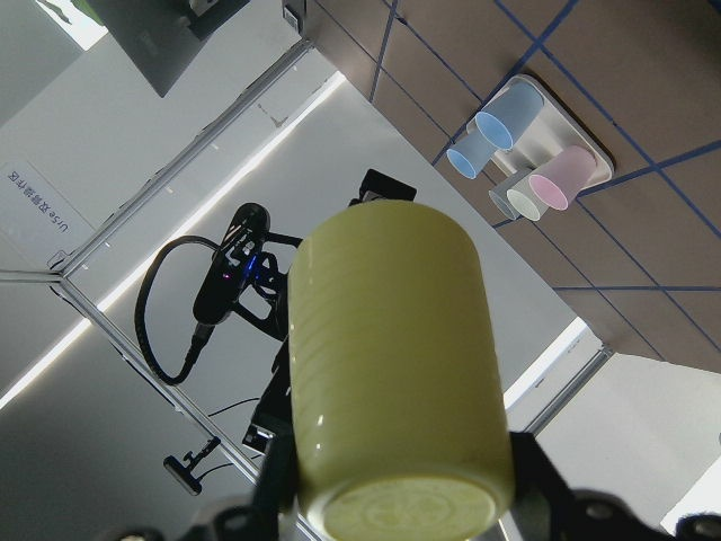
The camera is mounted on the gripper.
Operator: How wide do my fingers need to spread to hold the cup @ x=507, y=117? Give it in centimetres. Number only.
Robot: 6.7
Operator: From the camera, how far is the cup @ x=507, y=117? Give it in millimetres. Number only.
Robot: 784
